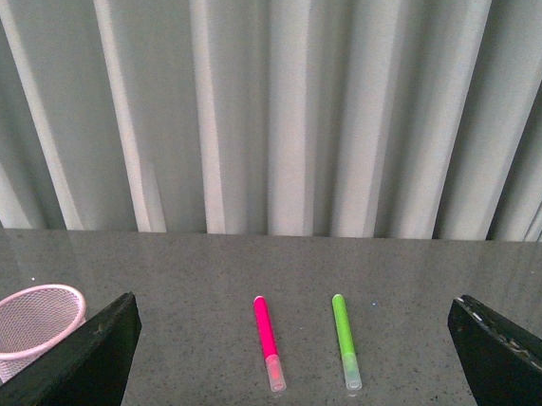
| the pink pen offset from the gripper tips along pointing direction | 24 cm |
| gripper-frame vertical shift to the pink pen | 26 cm down |
